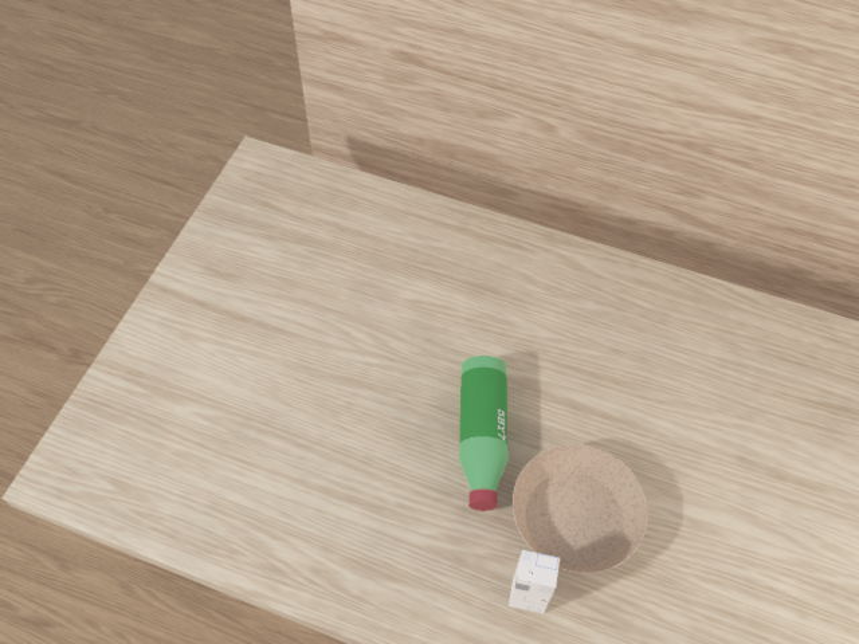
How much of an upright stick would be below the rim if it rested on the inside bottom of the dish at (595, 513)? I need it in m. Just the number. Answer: 0.04
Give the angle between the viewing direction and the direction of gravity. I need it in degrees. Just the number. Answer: 32
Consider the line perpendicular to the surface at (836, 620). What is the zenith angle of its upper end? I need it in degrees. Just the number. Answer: 0
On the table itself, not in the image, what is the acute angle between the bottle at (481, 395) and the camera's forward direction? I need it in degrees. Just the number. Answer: 1
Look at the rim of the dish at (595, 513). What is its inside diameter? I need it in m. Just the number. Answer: 0.14
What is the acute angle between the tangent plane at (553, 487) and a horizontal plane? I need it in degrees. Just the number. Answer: 0
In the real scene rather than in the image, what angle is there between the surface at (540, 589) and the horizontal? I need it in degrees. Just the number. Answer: 89
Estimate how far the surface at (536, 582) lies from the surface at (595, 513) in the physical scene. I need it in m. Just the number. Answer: 0.16
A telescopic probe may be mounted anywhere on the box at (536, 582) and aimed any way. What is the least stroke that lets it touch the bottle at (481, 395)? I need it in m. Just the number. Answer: 0.07
